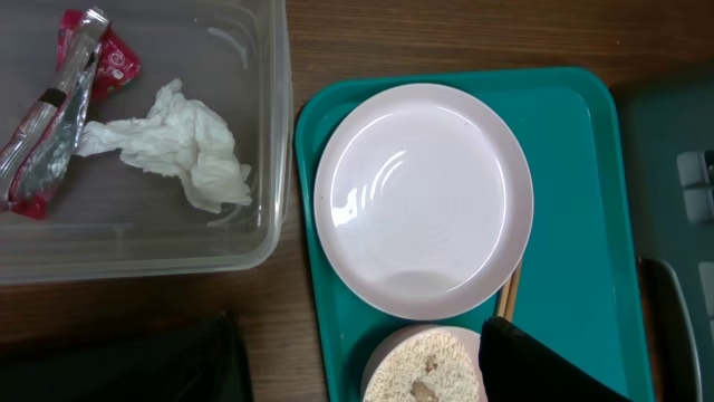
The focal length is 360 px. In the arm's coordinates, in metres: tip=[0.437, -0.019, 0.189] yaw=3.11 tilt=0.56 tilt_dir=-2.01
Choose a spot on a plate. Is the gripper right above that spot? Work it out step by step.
Plate: at (422, 195)
Going straight down, the gripper lands at: (297, 256)
Error right in the image ≈ 0.100 m
Error up in the image ≈ 0.049 m
Image right, in the arm's axes = (cos(yaw), sin(yaw)) = (cos(3.11), sin(3.11)) = (-1.000, 0.032)
Image up, in the arm's axes = (-sin(yaw), cos(yaw)) = (-0.032, -1.000)
Move = error right · image right + error up · image up = 0.100 · (-1.000, 0.032) + 0.049 · (-0.032, -1.000) = (-0.102, -0.046) m
New position = tip + move = (0.437, -0.019) + (-0.102, -0.046) = (0.335, -0.065) m
Length of the move = √((-0.102)² + (-0.046)²) = 0.112 m
Lined up (within 0.02 m)? 0.112 ≥ 0.02, so no
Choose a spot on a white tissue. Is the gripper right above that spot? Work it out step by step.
White tissue: at (183, 151)
Going straight down, the gripper lands at: (297, 256)
Error right in the image ≈ -0.076 m
Error up in the image ≈ 0.072 m
Image right, in the arm's axes = (cos(yaw), sin(yaw)) = (cos(3.11), sin(3.11)) = (-1.000, 0.032)
Image up, in the arm's axes = (-sin(yaw), cos(yaw)) = (-0.032, -1.000)
Move = error right · image right + error up · image up = -0.076 · (-1.000, 0.032) + 0.072 · (-0.032, -1.000) = (0.074, -0.074) m
New position = tip + move = (0.437, -0.019) + (0.074, -0.074) = (0.511, -0.093) m
Length of the move = √(0.074² + (-0.074)²) = 0.105 m
Lined up (within 0.02 m)? 0.105 ≥ 0.02, so no
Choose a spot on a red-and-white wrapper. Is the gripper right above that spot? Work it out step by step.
Red-and-white wrapper: at (67, 101)
Going straight down, the gripper lands at: (297, 256)
Error right in the image ≈ -0.140 m
Error up in the image ≈ 0.098 m
Image right, in the arm's axes = (cos(yaw), sin(yaw)) = (cos(3.11), sin(3.11)) = (-1.000, 0.032)
Image up, in the arm's axes = (-sin(yaw), cos(yaw)) = (-0.032, -1.000)
Move = error right · image right + error up · image up = -0.140 · (-1.000, 0.032) + 0.098 · (-0.032, -1.000) = (0.137, -0.102) m
New position = tip + move = (0.437, -0.019) + (0.137, -0.102) = (0.574, -0.121) m
Length of the move = √(0.137² + (-0.102)²) = 0.171 m
Lined up (within 0.02 m)? 0.171 ≥ 0.02, so no
